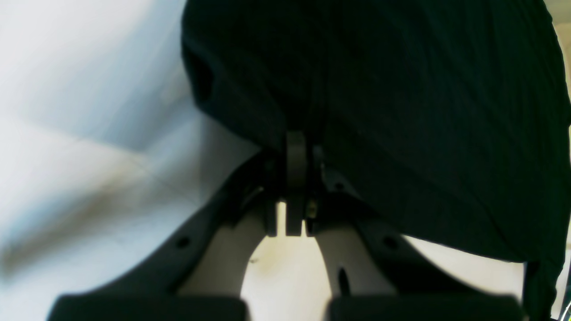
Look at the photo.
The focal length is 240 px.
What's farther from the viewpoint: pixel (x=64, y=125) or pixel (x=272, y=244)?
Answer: Between pixel (x=64, y=125) and pixel (x=272, y=244), the greater distance from the camera belongs to pixel (x=272, y=244).
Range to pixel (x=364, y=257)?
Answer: Measured from the camera, pixel (x=364, y=257) is 2.5 inches away.
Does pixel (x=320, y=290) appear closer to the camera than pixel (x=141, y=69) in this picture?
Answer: no
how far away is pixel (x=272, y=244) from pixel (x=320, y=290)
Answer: Pixel (x=320, y=290) and pixel (x=272, y=244) are 1.5 inches apart.
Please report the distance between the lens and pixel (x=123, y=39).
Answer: From the lens, pixel (x=123, y=39) is about 3.3 inches away.
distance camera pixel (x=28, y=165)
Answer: The camera's distance to pixel (x=28, y=165) comes out to 2.8 inches.
